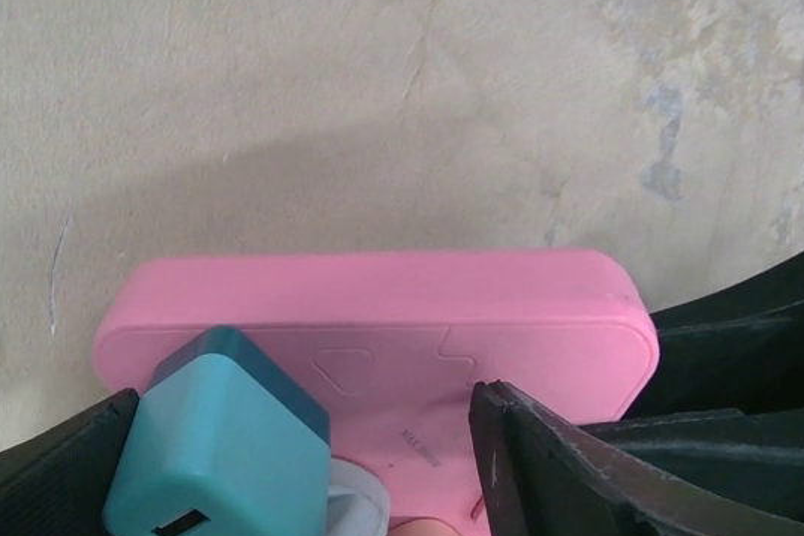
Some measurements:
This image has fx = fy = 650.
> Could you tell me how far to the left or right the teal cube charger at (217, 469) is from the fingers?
About 1.5 cm to the left, I think.
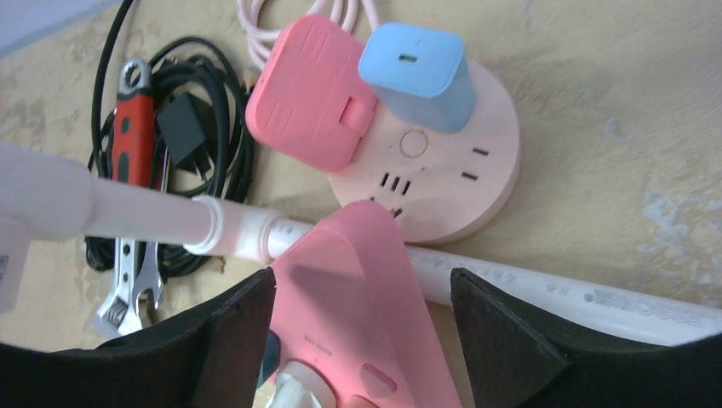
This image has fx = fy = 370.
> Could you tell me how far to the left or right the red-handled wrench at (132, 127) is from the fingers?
About 17.5 cm to the left, I think.
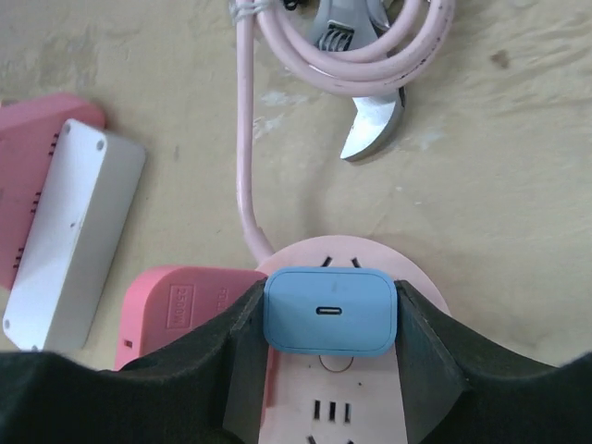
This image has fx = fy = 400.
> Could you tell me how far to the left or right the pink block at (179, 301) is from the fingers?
About 5.0 cm to the left, I think.
